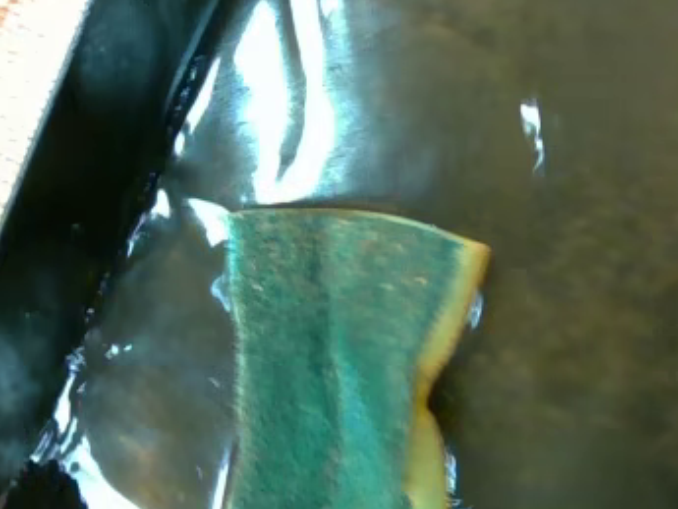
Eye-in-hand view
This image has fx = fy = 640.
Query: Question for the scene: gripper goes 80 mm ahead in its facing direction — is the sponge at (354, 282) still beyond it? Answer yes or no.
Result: No.
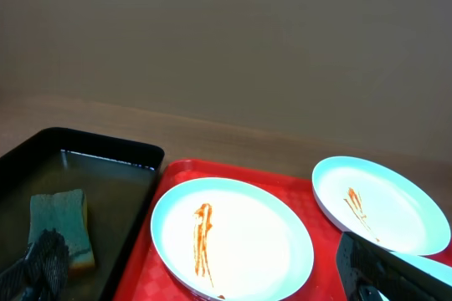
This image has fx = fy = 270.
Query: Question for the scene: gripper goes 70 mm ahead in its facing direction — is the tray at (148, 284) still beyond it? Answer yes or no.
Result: Yes.
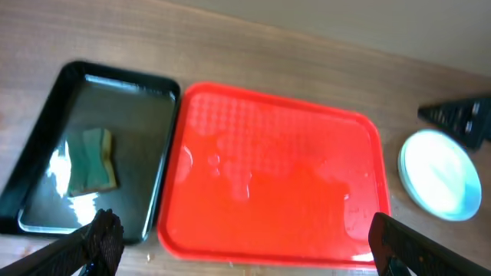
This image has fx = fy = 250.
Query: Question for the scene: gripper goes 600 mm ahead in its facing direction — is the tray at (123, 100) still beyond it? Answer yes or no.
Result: No.
